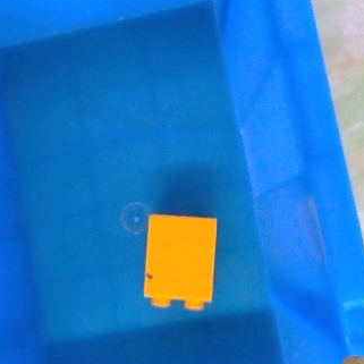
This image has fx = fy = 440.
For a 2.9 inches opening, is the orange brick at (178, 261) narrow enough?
Yes.
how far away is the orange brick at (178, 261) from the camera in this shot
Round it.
20 centimeters.
